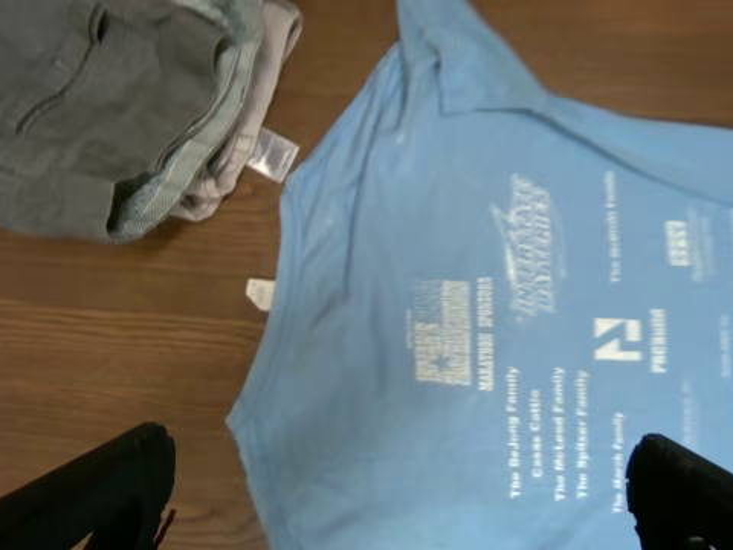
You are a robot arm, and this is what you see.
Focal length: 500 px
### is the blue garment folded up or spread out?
Spread out, mostly flat

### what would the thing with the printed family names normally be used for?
Wearing on the upper body

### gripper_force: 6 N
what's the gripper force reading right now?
6 N

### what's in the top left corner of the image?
It's a small pile of clothes, with a dark grey garment on top.

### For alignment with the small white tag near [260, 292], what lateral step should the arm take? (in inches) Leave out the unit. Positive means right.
-5.0

